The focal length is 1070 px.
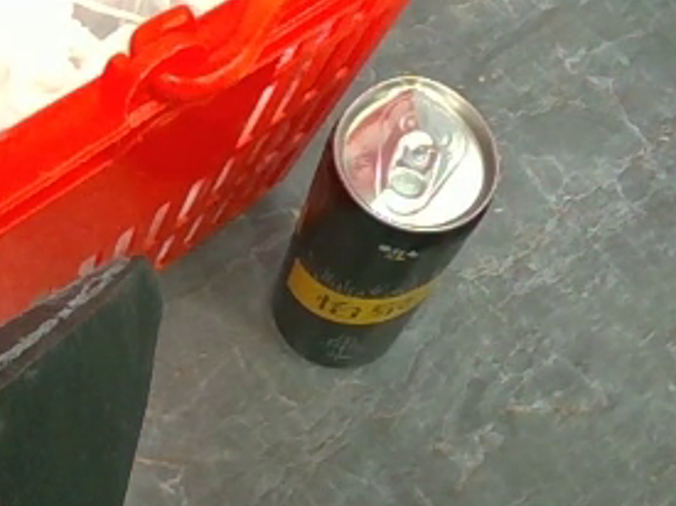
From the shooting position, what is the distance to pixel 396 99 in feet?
1.12

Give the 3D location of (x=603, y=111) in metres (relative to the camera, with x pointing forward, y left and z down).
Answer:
(0.539, -0.139, -0.074)

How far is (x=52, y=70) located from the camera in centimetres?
34.4

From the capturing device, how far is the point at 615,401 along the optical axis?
1.566 feet

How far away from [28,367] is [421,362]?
368 millimetres

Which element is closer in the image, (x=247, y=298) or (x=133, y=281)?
(x=133, y=281)

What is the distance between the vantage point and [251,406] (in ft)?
1.46

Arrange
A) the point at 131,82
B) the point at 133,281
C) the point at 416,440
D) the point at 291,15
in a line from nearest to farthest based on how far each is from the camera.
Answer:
the point at 133,281 → the point at 131,82 → the point at 291,15 → the point at 416,440

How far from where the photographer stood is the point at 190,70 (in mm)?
218

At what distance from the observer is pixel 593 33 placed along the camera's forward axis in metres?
0.56

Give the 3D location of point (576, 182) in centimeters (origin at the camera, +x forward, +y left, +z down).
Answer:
(51.9, -11.9, -3.5)

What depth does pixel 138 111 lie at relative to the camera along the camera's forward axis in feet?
0.73

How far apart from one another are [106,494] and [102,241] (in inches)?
8.13

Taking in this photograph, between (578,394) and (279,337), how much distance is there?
5.36 inches

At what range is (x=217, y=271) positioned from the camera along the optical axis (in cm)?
46.3

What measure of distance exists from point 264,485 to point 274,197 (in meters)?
0.12

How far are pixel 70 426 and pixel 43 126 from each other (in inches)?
4.39

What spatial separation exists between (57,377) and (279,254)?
357 millimetres

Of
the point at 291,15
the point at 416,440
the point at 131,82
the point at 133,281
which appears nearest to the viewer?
the point at 133,281

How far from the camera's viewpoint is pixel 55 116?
0.714 ft

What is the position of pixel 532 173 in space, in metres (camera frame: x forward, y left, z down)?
(0.516, -0.096, -0.040)

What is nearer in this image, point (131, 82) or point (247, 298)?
point (131, 82)
